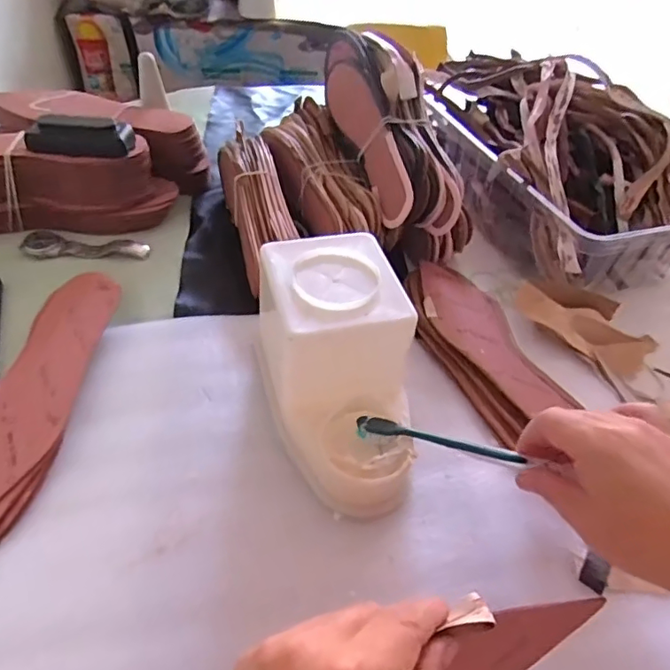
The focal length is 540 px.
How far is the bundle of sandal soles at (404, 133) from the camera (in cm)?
61.9
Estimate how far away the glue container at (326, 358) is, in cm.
42.2
